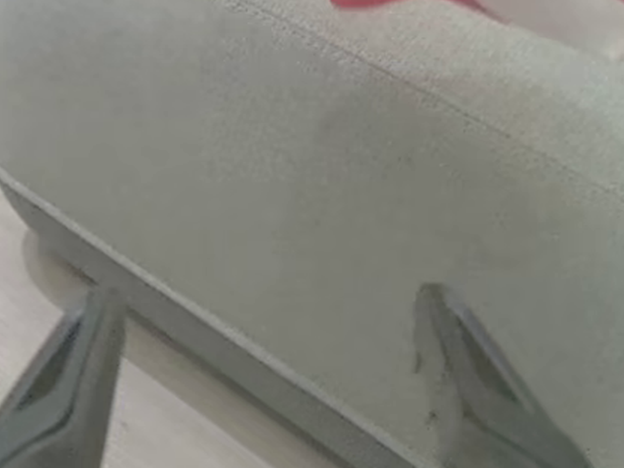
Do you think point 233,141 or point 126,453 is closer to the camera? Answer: point 233,141
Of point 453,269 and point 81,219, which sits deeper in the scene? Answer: point 81,219
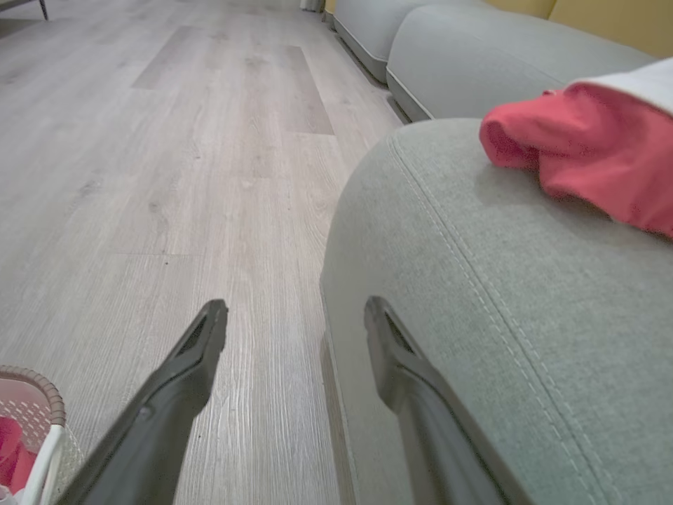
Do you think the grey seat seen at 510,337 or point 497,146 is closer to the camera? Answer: the grey seat seen at 510,337
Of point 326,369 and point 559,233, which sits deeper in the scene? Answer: point 326,369
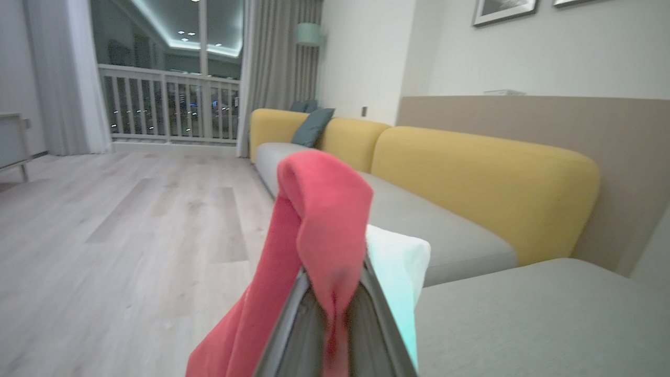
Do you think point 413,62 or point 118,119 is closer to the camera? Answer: point 413,62
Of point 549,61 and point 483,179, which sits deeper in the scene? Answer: point 549,61
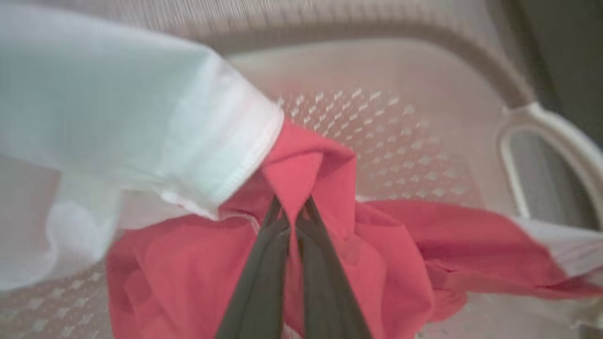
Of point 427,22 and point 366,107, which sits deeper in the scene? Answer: point 427,22
